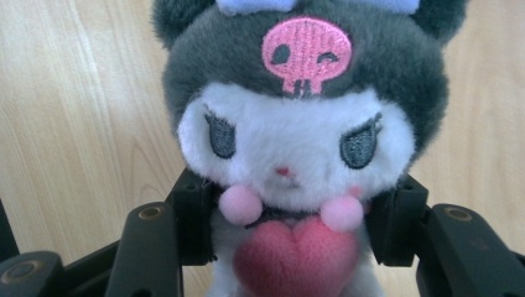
Width of the pink skull emblem at (307,46) please. (Unit: millimeters) Tell me briefly.
=> To fit around the pink skull emblem at (307,46), the fingers should spread 16 millimeters.
